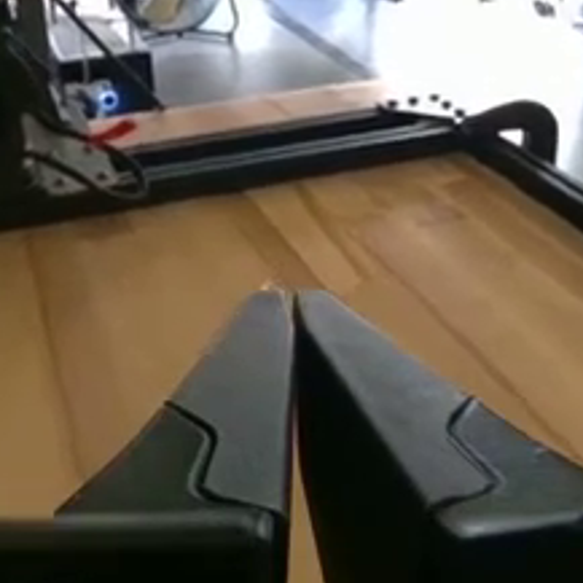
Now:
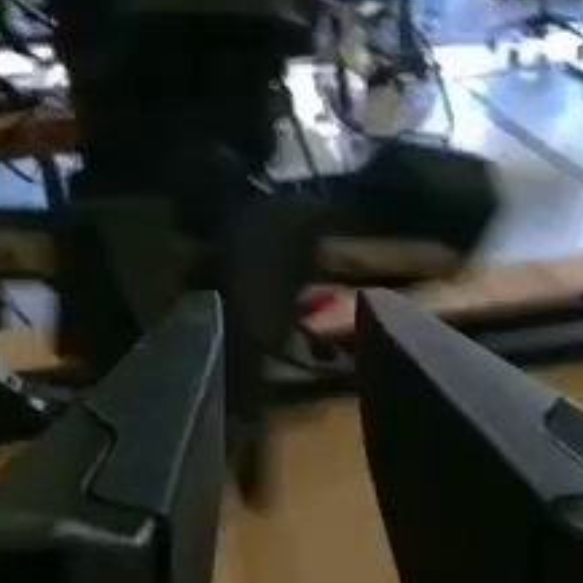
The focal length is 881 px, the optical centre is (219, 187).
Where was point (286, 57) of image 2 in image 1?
moved
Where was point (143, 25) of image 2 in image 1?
moved
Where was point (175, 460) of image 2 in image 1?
on the gripper
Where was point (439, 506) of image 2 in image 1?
on the gripper
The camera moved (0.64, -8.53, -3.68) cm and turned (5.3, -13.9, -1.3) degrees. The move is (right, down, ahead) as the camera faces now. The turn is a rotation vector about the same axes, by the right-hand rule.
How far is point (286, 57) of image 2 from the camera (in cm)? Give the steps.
In image 1: it moved, so can't triangulate
Estimated depth ≈ 24.6 cm
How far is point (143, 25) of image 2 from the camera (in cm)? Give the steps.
In image 1: it moved, so can't triangulate
Estimated depth ≈ 22.9 cm
